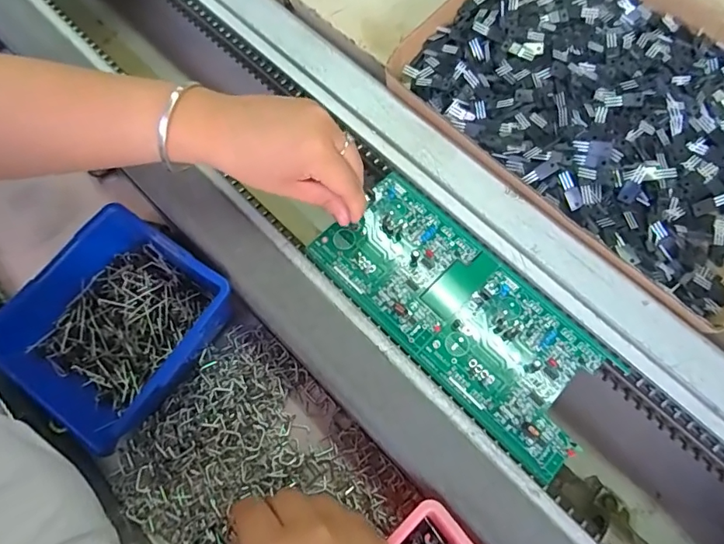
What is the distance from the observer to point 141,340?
1.161 feet

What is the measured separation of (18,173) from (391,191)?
24.3cm

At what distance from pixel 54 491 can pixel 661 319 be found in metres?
0.370

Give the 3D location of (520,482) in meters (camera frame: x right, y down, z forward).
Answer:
(0.094, 0.124, 0.282)

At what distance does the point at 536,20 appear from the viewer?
0.365 m

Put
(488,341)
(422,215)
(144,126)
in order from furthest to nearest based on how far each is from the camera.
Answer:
(422,215)
(488,341)
(144,126)

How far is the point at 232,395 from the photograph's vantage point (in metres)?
0.349

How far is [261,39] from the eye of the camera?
1.330ft

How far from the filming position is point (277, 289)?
0.323 meters

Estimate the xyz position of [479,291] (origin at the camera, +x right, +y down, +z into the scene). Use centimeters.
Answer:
(8.4, 1.3, 32.9)

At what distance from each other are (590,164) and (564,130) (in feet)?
0.104

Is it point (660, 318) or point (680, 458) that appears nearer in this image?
point (660, 318)

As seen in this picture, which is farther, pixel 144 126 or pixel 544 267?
pixel 544 267

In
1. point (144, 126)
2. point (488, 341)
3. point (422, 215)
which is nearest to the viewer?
point (144, 126)

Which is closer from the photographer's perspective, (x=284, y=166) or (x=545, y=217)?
(x=284, y=166)

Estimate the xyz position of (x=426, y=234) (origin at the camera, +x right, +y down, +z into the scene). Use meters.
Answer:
(0.048, -0.028, 0.345)

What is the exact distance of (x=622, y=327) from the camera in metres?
0.307

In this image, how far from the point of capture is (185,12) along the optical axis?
0.474 meters

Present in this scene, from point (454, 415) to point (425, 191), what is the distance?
16.2 cm

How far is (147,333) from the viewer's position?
13.99 inches

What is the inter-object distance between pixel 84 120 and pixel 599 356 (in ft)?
1.167

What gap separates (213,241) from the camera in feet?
1.114

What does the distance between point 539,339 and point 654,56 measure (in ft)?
0.791
